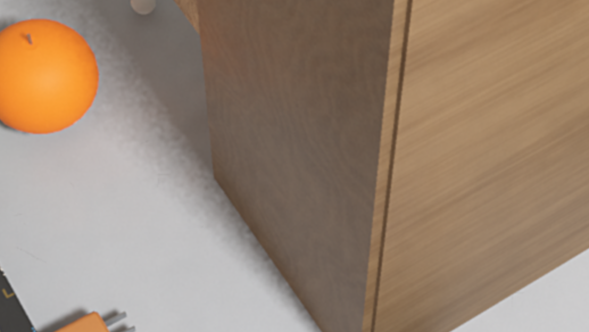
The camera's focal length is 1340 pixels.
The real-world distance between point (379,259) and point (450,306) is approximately 13.7 centimetres.
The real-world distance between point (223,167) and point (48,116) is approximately 13.0 centimetres.
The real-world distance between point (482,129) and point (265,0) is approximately 13.3 centimetres.
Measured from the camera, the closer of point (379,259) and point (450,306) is point (379,259).
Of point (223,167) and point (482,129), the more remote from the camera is point (223,167).
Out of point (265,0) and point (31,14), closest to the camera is point (265,0).
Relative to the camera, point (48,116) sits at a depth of 96.1 centimetres.
